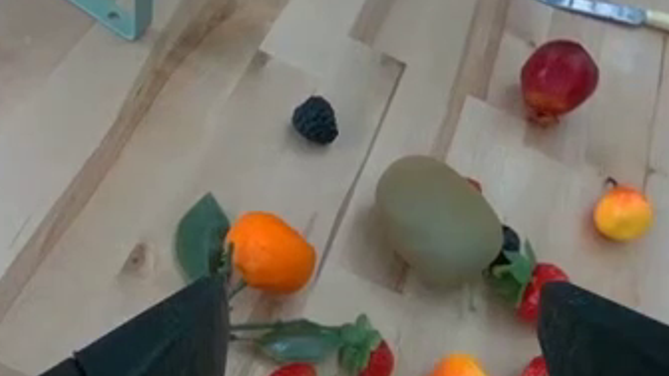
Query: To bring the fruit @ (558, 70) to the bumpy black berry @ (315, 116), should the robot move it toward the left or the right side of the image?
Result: left
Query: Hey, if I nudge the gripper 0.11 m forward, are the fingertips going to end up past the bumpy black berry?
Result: no
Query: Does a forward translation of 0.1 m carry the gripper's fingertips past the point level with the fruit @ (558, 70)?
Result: no
